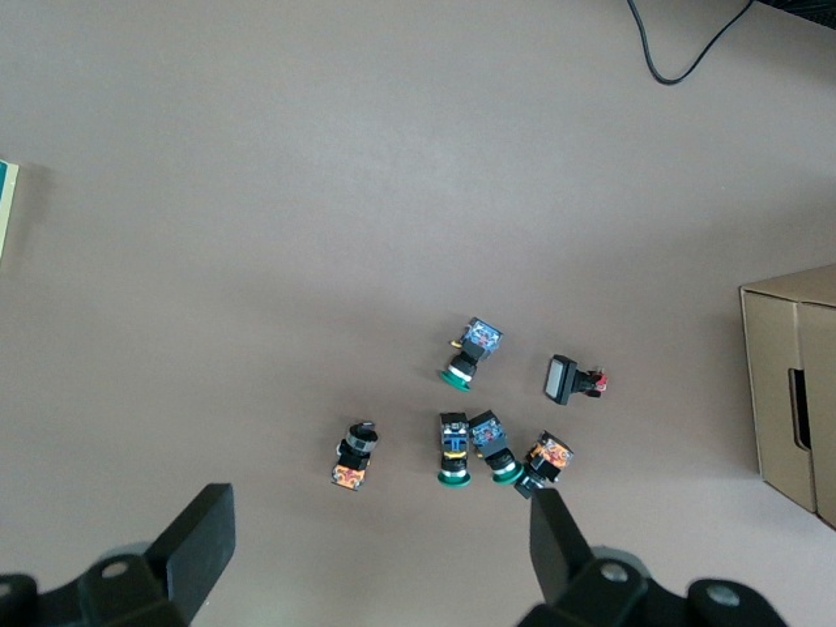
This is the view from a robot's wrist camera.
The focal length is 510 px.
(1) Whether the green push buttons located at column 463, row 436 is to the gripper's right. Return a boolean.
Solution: True
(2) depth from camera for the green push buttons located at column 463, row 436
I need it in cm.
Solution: 55.8
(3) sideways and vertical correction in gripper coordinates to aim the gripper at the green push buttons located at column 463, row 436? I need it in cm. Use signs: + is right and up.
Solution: (6.1, -11.9)
